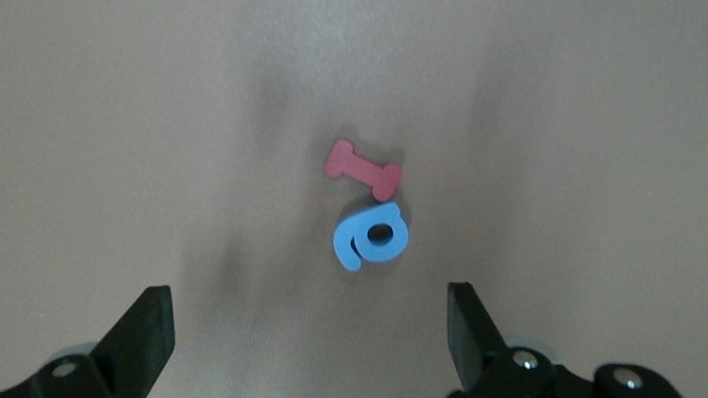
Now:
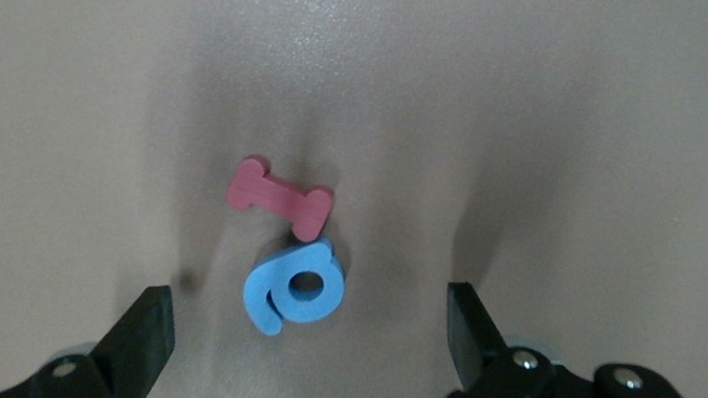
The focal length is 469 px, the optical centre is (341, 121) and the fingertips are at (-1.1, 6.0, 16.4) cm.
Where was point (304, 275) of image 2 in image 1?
[379, 226]
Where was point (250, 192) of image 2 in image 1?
[342, 164]
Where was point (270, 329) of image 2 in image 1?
[352, 267]
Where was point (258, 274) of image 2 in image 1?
[345, 225]
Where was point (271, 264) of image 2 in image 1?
[355, 218]
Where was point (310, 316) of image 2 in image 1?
[382, 257]
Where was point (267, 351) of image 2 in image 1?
[346, 285]
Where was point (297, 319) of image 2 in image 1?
[372, 259]
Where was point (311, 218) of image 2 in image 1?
[386, 184]
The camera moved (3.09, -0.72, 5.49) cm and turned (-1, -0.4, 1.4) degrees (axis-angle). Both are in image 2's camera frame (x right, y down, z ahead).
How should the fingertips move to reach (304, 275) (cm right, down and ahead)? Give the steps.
Same point in image 1: (379, 226)
Lens distortion: small
With the camera's turn undone = (379, 226) rotated by (1, 0.4, -1.4) degrees = (385, 217)
Shift in x = 385 − 304 = 81 px
Pixels from centre = 385 − 341 = 44 px
Depth = (focal length × move right − pixels from centre × move ahead) ÷ shift = (469 × 3.09 − 44 × 5.49) ÷ 81 = (1449.21 − 241.56) ÷ 81 = 1207.65 ÷ 81 = 14.9 cm
Right of the camera = (x − centre x) × depth ÷ focal length = (304 − 341) × 14.9 ÷ 469 = -1.2 cm
Down from the camera = (y − centre y) × depth ÷ focal length = (275 − 121) × 14.9 ÷ 469 = 4.9 cm
From the fingertips = (right, down, depth) − fingertips = (-1.2, 4.9, 14.9) − (-1.1, 6.0, 16.4) = (-0.1, -1.1, -1.5) cm
Between the fingers? maybe
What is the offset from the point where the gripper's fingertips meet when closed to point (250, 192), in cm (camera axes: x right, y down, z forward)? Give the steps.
Same point in image 1: (342, 164)
Lens distortion: small
With the camera's turn undone = (342, 164) rotated by (1, 0.4, -1.4) degrees = (346, 156)
Shift in x = 346 − 250 = 96 px
Pixels from centre = 346 − 341 = 5 px
Depth = (focal length × move right − pixels from centre × move ahead) ÷ shift = (469 × 3.09 − 5 × 5.49) ÷ 96 = (1449.21 − 27.45) ÷ 96 = 1421.76 ÷ 96 = 14.8 cm
Right of the camera = (x − centre x) × depth ÷ focal length = (250 − 341) × 14.8 ÷ 469 = -2.9 cm
Down from the camera = (y − centre y) × depth ÷ focal length = (192 − 121) × 14.8 ÷ 469 = 2.2 cm
From the fingertips = (right, down, depth) − fingertips = (-2.9, 2.2, 14.8) − (-1.1, 6.0, 16.4) = (-1.8, -3.8, -1.6) cm
Between the fingers? no
